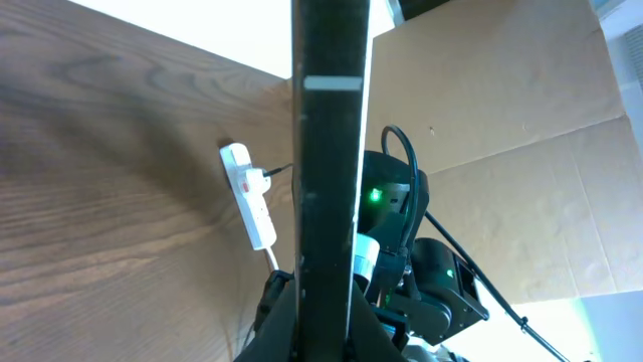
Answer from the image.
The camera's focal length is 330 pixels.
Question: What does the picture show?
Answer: A wrist camera view shows a black robot arm with a green light, a white power strip on a wood-grain surface, and cardboard panels to the right.

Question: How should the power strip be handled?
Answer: Gently, keeping it dry and not tugging its cord.

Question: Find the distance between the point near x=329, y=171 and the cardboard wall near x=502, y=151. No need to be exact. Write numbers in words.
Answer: Nine hundred fifteen millimetres.

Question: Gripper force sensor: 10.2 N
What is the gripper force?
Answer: The gripper force is 10.2 N.

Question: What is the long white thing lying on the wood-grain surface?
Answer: It is a power strip with something plugged into it.

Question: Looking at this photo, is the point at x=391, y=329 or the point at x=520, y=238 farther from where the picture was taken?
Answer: The point at x=520, y=238.

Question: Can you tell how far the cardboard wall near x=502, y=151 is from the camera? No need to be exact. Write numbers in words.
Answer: Eight hundred forty millimetres.

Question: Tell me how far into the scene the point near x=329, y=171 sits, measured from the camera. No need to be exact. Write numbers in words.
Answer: Fifty-four millimetres.

